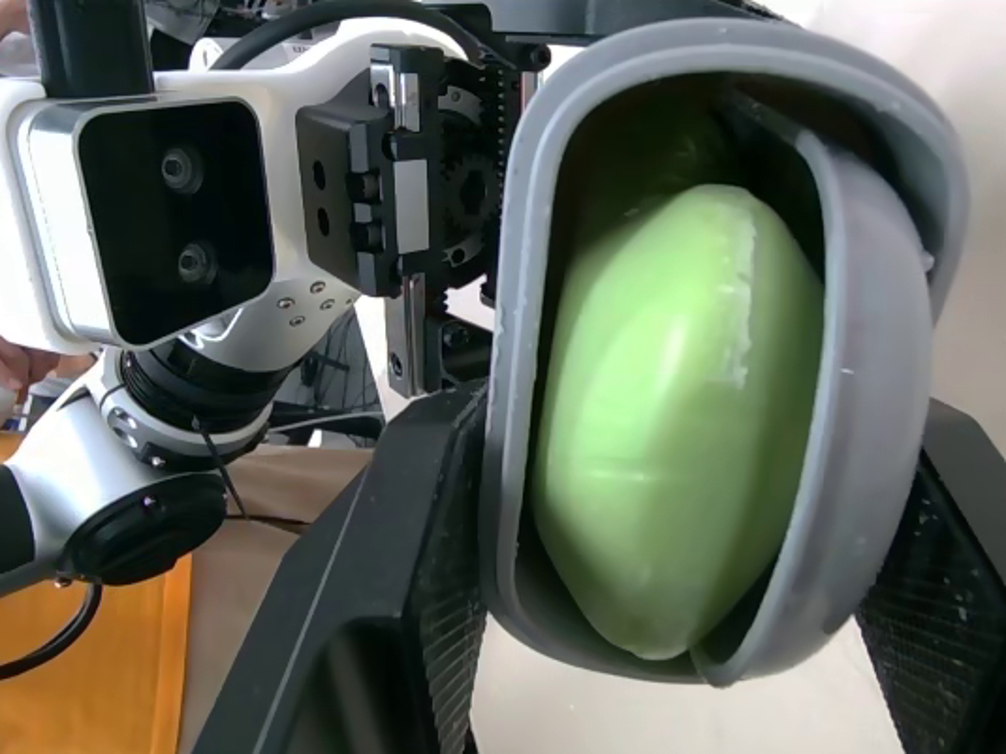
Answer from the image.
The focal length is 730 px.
Moving rightward in the image from the grey lid, is the gripper heading toward or away from the green soap bar?
away from
If the image were flipped so that left becomes right, which side of the grey lid would the green soap bar be on, right or left?
right
